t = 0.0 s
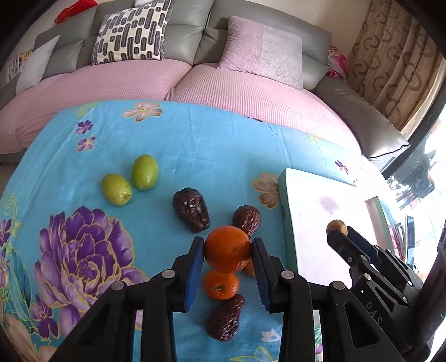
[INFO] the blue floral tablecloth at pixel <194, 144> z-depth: 0.289 meters
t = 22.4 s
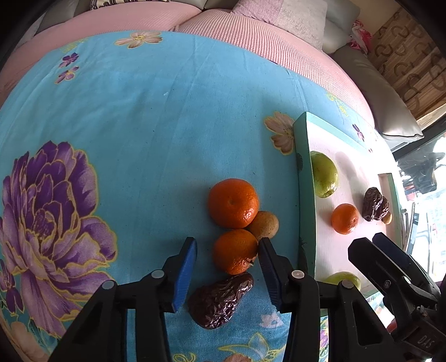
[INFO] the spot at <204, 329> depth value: 0.098 meters
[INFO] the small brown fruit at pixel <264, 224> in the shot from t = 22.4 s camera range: 0.127 meters
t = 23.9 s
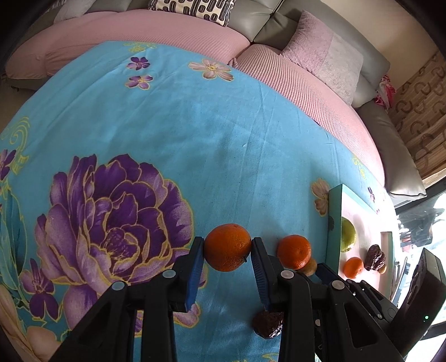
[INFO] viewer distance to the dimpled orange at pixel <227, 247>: 0.101 meters
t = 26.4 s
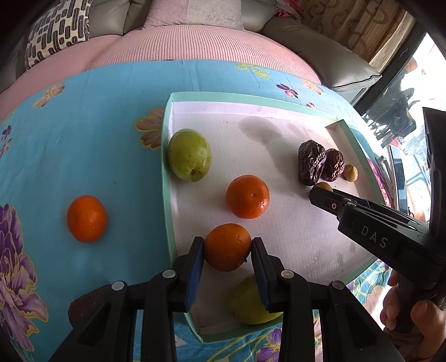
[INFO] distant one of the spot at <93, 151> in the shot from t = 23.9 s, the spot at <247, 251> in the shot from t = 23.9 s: the spot at <93, 151> in the shot from t = 23.9 s
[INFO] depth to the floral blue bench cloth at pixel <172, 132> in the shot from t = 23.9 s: 0.188 meters
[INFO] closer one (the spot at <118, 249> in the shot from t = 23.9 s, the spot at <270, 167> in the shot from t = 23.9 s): the spot at <118, 249> in the shot from t = 23.9 s
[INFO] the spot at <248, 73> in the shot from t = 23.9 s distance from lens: 0.377 meters
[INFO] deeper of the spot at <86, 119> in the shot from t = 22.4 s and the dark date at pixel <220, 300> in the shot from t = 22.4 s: the spot at <86, 119> in the shot from t = 22.4 s
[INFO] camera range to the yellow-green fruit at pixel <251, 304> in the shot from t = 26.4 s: 0.087 meters
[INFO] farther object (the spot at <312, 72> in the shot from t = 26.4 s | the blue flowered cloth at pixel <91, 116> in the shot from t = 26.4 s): the spot at <312, 72> in the shot from t = 26.4 s
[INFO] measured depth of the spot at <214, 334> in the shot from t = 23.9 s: 0.111 meters
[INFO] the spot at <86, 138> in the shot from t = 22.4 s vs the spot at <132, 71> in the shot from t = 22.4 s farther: the spot at <132, 71> in the shot from t = 22.4 s
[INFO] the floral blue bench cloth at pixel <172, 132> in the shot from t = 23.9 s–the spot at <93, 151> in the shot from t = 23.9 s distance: 0.092 meters
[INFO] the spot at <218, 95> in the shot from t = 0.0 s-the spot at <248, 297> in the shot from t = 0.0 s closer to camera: the spot at <248, 297> in the shot from t = 0.0 s
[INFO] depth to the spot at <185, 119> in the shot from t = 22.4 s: 0.165 meters
